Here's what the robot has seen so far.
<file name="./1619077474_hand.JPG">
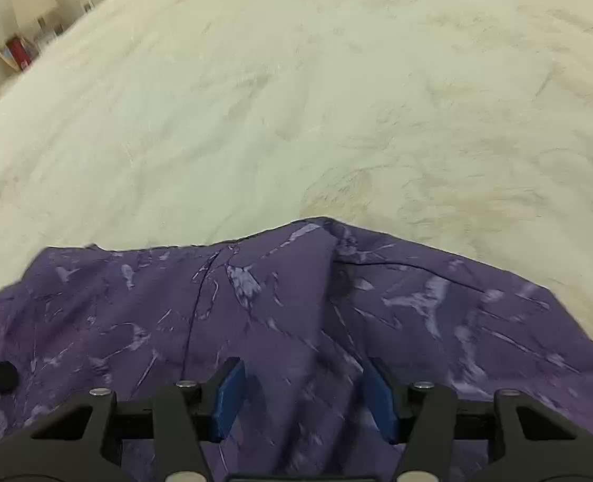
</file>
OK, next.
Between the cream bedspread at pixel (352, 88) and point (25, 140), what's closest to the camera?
When the cream bedspread at pixel (352, 88) and point (25, 140) are compared by distance to the camera, the closer is the cream bedspread at pixel (352, 88).
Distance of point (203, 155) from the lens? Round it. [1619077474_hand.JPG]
Looking through the camera, point (203, 155) is about 27 cm away.
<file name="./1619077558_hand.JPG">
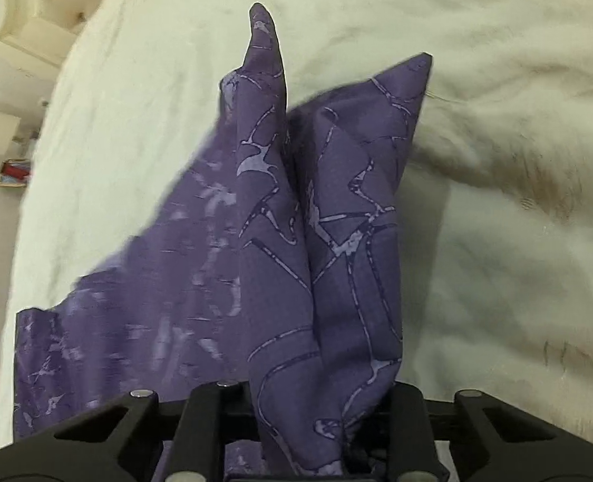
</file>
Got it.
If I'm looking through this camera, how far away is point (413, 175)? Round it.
The camera sees point (413, 175) at a depth of 19 cm.
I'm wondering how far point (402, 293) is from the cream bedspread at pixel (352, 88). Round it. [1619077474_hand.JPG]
The segment joining the cream bedspread at pixel (352, 88) and point (402, 293) has a length of 18 cm.
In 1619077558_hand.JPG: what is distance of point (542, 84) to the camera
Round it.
Point (542, 84) sits 15 cm from the camera.
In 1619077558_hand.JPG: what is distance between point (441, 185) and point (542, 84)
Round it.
The vector from point (441, 185) to point (542, 84) has a length of 7 cm.
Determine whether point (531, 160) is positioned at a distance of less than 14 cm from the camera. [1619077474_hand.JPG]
nope
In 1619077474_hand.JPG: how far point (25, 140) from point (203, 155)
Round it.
The estimated distance from point (203, 155) to point (25, 140) is 38 cm.
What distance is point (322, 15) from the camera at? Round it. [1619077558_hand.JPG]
The distance between the lens and point (322, 15) is 28 cm.
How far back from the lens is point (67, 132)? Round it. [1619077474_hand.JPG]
Seen from the camera, point (67, 132) lies at a depth of 41 cm.
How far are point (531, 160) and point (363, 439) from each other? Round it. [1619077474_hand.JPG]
A straight line from point (531, 160) to point (363, 439) would be 17 cm long.
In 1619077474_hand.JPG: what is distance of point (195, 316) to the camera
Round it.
Point (195, 316) sits 16 cm from the camera.
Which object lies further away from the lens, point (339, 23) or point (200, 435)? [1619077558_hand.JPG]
Between point (339, 23) and point (200, 435), the one lying at greater depth is point (339, 23).
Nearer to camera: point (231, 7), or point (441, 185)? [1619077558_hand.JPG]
The nearer to the camera, of point (231, 7) and point (441, 185), is point (441, 185).
